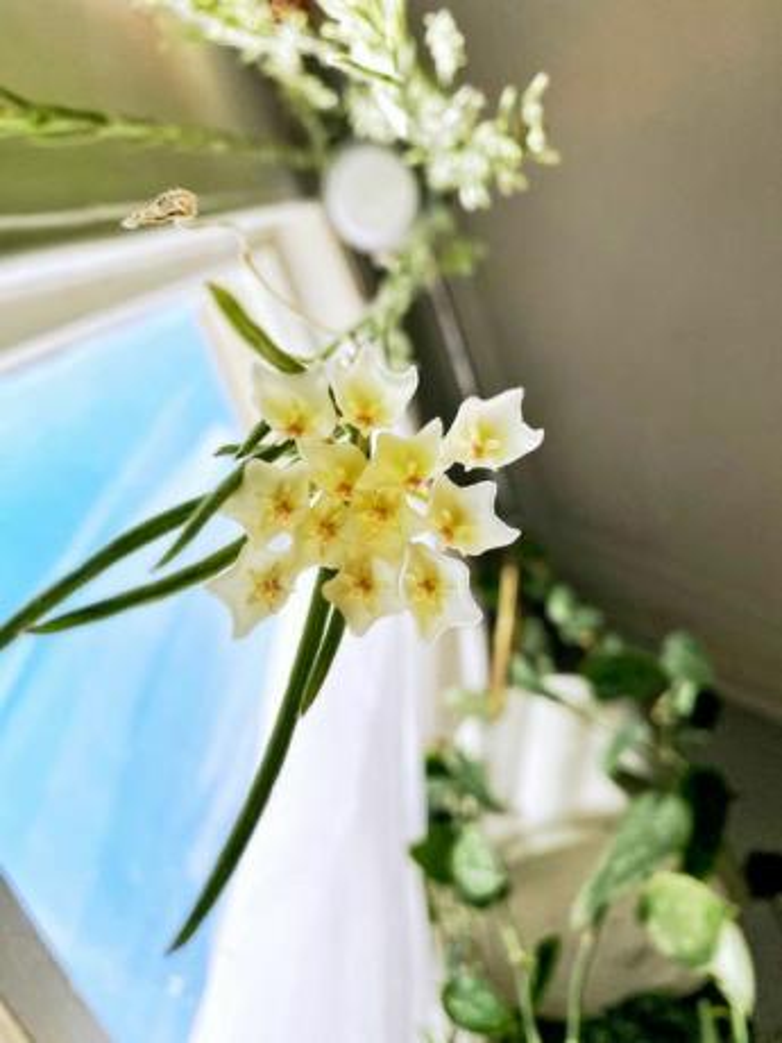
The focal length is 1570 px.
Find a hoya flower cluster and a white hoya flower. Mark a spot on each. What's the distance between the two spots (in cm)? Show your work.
Hoya flower cluster: pixel (368, 497), depth ~ 22.8 cm
White hoya flower: pixel (490, 431), depth ~ 23.6 cm
Gap across the image ~ 2.1 cm
Depth gap = 23.6 - 22.8 = 0.8 cm
Straight-line distance = sqrt(gap across the image**2 + depth gap**2) = sqrt(2.1**2 + 0.8**2) = 2.2 cm
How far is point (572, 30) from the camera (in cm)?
35.3
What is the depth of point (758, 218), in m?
0.333
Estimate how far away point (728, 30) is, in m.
0.325
